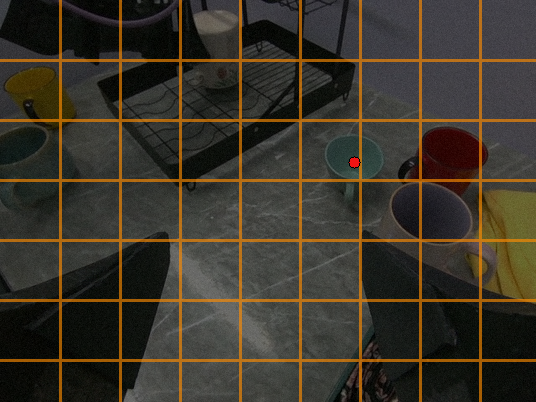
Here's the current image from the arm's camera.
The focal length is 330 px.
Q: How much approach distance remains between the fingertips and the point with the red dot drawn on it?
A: Around 30.4 centimeters
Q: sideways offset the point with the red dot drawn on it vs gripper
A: Right by 13.2 centimeters
